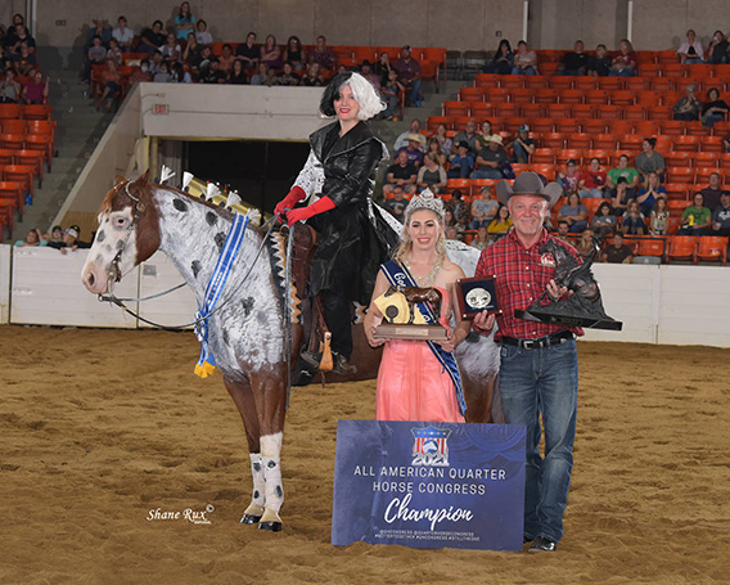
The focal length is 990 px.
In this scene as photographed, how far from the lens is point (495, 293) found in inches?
188

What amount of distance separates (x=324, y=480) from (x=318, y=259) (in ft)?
6.12

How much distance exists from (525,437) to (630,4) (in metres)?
21.1

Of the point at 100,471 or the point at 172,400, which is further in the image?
the point at 172,400

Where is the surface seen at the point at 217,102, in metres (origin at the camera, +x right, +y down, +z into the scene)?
(-3.16, -4.08, 21.20)

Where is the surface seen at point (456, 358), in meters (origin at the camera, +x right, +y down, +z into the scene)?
(0.55, 0.39, 5.88)

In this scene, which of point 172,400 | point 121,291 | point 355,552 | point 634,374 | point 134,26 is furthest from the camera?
point 134,26

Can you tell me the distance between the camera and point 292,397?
398 inches

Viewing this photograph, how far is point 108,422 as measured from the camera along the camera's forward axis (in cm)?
872

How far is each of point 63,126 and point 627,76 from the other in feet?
40.3

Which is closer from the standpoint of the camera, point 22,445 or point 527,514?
point 527,514

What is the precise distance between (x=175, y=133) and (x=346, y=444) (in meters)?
17.3

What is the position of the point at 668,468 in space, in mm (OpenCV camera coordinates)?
(2227, 1290, 7279)

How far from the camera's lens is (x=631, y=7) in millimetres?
23886

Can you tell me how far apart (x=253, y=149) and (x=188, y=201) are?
19.7m

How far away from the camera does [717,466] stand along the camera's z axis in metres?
7.31

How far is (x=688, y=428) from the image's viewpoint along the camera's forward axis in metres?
8.77

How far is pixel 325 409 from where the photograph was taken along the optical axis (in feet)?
31.3

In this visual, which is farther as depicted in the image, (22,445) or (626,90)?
(626,90)

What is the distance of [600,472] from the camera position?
23.4 ft

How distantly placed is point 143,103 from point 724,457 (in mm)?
16607

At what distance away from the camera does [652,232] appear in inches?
641

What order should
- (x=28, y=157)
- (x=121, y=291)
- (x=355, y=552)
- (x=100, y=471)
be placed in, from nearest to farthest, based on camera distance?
(x=355, y=552)
(x=100, y=471)
(x=121, y=291)
(x=28, y=157)
